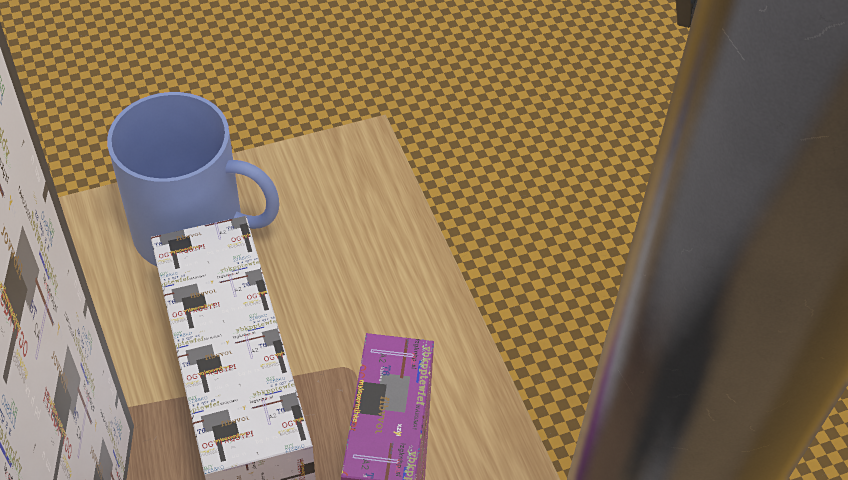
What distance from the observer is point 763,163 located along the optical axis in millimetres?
266

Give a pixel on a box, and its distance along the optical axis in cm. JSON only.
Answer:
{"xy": [232, 355], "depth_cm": 81.5}

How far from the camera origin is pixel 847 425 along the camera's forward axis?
192.1cm

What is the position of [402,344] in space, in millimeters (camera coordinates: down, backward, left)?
(60, -697, 12)

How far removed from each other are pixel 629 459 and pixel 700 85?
0.165m

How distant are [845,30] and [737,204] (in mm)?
61

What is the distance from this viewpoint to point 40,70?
2337mm

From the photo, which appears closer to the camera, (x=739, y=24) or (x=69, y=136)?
(x=739, y=24)

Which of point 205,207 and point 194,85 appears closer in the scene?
point 205,207

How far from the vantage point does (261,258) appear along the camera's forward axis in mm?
949

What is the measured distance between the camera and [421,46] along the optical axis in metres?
2.407

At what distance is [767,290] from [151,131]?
700 millimetres

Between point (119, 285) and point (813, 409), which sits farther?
point (119, 285)

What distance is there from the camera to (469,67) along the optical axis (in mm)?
2376

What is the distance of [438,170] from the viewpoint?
2.215 meters

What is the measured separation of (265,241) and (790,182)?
0.724 m

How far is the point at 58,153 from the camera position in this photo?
2213 mm

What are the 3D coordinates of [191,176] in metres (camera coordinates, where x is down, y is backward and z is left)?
(-0.045, -0.858, 0.163)
